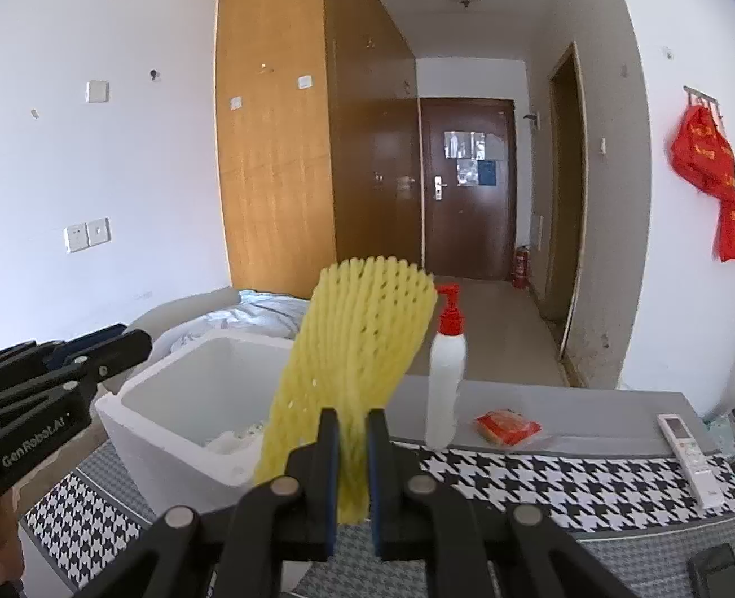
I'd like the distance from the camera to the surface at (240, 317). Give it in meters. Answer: 1.45
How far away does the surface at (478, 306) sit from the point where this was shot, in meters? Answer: 2.98
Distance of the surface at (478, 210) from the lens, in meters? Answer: 3.55
